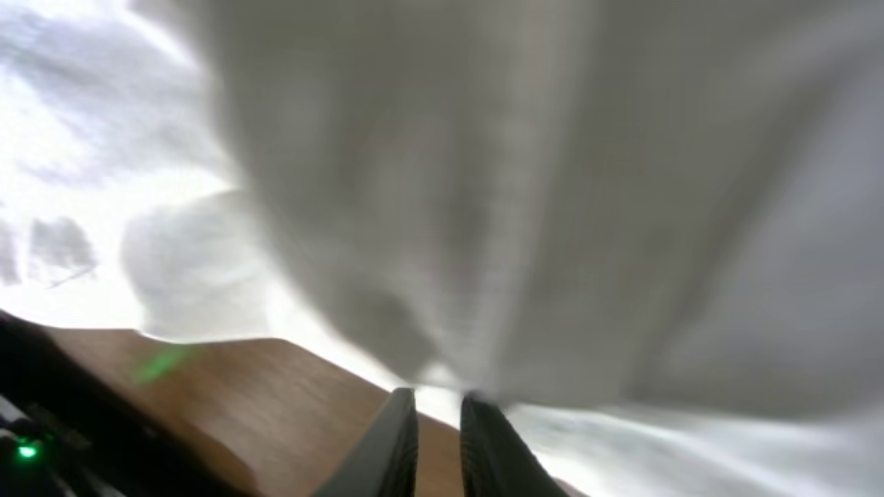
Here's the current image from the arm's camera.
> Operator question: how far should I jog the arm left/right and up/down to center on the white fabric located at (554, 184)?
2.4 centimetres to the right, 4.5 centimetres up
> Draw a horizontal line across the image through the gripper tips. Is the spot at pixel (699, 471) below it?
Yes
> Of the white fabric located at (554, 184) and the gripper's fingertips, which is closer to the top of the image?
The white fabric located at (554, 184)
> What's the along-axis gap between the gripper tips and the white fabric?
Approximately 1.6 centimetres
